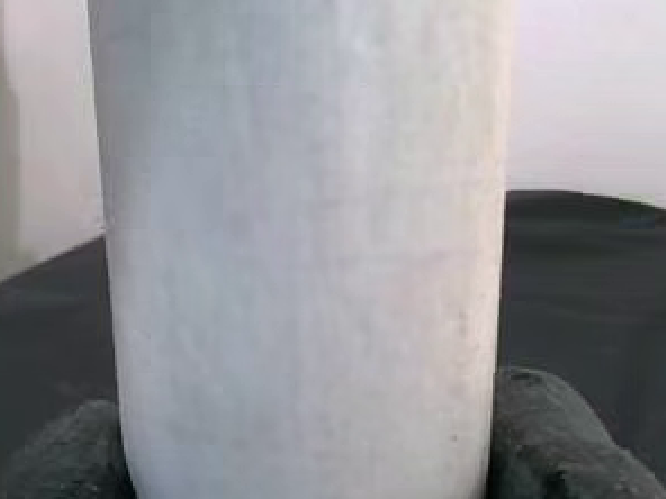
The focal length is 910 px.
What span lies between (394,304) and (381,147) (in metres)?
0.012

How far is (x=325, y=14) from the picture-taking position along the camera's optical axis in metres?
0.064

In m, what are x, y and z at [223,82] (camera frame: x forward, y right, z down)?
(0.065, -0.008, -0.012)

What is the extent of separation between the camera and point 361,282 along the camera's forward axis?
68 mm

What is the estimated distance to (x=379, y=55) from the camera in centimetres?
6.6

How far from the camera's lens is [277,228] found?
6.7 centimetres

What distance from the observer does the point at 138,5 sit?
66 mm

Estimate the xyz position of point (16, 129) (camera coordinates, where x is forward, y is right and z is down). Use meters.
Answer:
(0.866, -0.309, -0.119)

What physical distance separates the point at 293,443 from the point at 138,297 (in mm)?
17

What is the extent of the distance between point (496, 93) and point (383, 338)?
0.020m

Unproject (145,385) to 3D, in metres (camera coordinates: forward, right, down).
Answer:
(0.073, -0.016, 0.011)

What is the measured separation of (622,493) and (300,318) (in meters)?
0.028

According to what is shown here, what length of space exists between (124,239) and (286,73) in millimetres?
19

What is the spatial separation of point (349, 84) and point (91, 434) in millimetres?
41

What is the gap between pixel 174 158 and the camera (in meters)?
0.067

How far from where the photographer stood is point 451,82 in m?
0.068

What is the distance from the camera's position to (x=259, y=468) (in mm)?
69

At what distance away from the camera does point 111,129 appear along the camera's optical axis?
7.0cm
